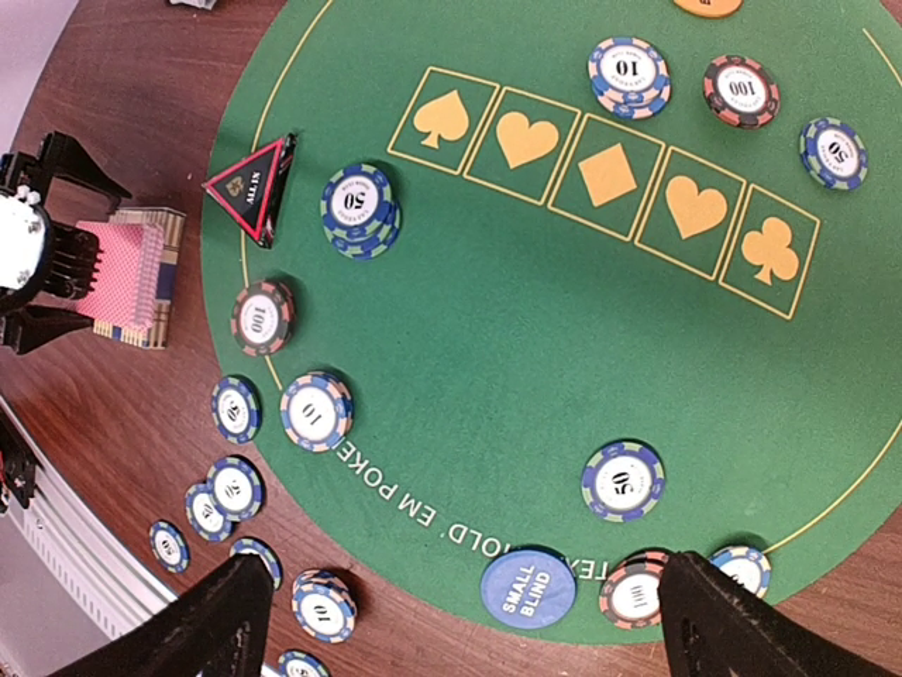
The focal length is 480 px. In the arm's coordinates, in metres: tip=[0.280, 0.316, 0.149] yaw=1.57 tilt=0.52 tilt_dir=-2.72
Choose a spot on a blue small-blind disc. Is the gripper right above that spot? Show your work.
Blue small-blind disc: at (527, 590)
Going straight down, the gripper lands at: (529, 462)
Error right in the image ~ 0.000 m
Error up in the image ~ -0.068 m
Image right, in the arm's axes = (cos(yaw), sin(yaw)) = (cos(1.57), sin(1.57)) = (0.001, 1.000)
Image up, in the arm's axes = (-sin(yaw), cos(yaw)) = (-1.000, 0.001)
Move = error right * image right + error up * image up = 0.000 * (0.001, 1.000) + (-0.068) * (-1.000, 0.001) = (0.068, 0.000) m
Goal = tip + move = (0.280, 0.316) + (0.068, 0.000) = (0.348, 0.316) m
Length of the move = sqrt(0.068**2 + 0.000**2) = 0.068 m
Lined up (within 0.02 m)? 0.068 >= 0.02, so no
